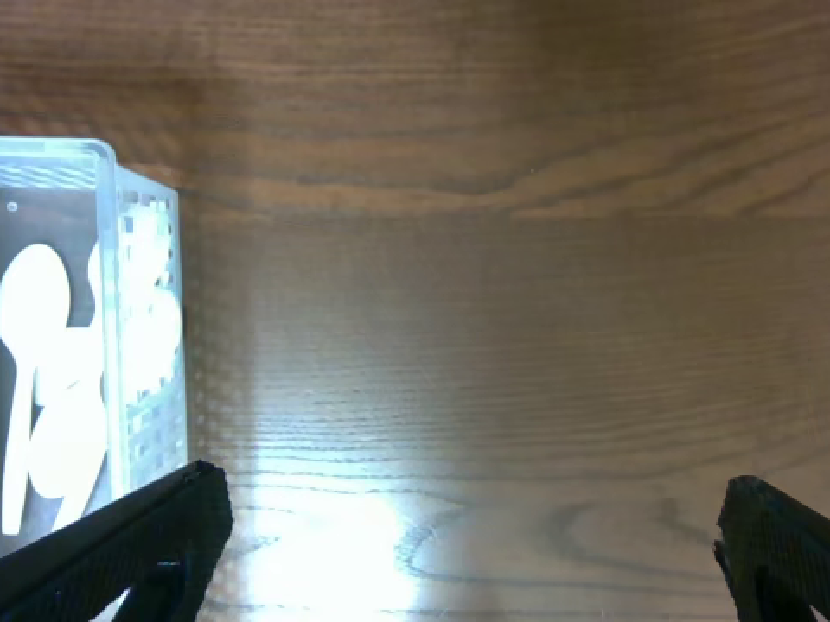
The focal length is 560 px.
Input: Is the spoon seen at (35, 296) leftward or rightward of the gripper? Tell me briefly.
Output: Left for the spoon seen at (35, 296).
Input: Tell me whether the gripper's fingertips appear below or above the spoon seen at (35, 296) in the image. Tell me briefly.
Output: In the image, the gripper's fingertips are below the spoon seen at (35, 296).
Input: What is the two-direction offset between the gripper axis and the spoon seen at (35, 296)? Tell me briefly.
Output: The gripper should go 9.7 in left and 2.1 in down.
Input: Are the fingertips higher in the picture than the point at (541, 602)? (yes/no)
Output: Yes.
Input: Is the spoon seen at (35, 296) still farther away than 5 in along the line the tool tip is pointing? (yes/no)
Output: Yes
